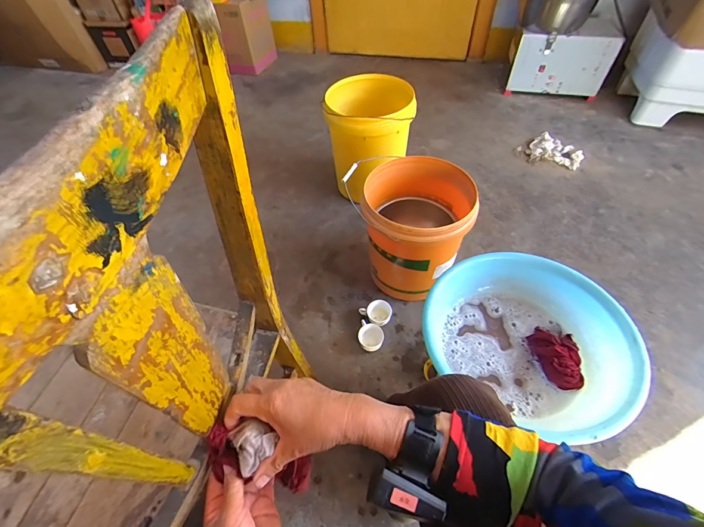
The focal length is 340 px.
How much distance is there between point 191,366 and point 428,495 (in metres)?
0.245

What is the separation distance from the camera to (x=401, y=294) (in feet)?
3.426

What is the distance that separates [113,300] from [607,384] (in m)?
0.704

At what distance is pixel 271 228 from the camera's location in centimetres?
126.9

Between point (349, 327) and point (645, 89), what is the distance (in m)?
2.068

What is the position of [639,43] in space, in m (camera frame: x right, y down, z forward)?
(1.592, -1.218, 1.861)

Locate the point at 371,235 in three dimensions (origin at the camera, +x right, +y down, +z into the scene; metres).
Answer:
(0.055, -0.076, 0.924)

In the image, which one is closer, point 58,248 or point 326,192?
point 58,248

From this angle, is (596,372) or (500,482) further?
(596,372)

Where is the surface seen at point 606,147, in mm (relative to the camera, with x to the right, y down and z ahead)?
(1182, -539, 1560)

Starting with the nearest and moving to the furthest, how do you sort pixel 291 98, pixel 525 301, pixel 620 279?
pixel 525 301 → pixel 620 279 → pixel 291 98

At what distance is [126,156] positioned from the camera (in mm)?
143

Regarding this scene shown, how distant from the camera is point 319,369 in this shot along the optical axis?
0.919 metres

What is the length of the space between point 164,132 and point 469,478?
0.361 m

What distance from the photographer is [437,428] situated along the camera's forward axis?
0.330 meters

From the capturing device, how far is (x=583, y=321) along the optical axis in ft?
2.148

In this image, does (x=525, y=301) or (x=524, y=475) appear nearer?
(x=524, y=475)

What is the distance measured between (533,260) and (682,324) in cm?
68.0

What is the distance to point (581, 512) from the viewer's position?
26.2cm

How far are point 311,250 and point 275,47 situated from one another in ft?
5.886

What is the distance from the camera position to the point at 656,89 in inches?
65.31

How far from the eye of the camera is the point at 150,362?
19.8 cm

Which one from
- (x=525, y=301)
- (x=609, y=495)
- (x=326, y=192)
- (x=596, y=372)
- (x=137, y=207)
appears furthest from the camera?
(x=326, y=192)
